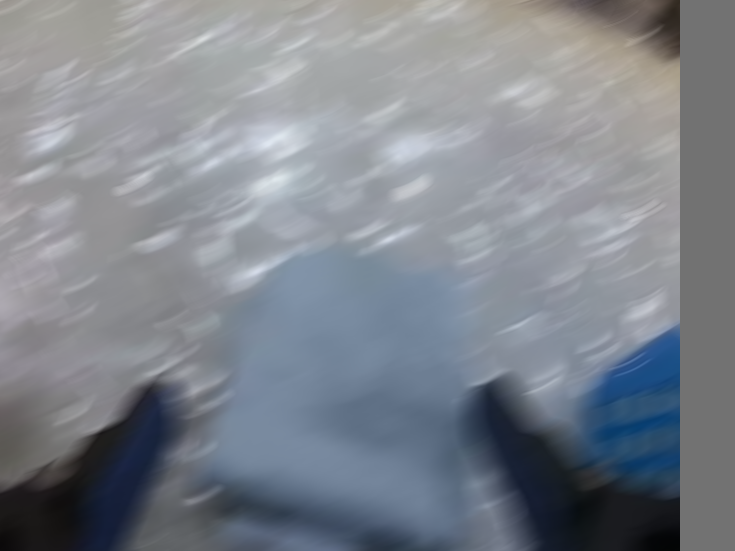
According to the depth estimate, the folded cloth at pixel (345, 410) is 0.103 metres from the camera.
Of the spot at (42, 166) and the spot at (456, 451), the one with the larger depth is the spot at (42, 166).
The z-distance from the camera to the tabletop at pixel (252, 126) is 0.148 metres.
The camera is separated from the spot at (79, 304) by 0.113 metres.
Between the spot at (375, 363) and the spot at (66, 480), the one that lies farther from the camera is the spot at (375, 363).
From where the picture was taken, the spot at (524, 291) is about 0.134 metres away.
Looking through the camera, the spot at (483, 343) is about 0.125 metres away.
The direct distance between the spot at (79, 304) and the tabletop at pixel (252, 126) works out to 0.086 metres.
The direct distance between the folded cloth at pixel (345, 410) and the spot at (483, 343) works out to 0.049 metres.
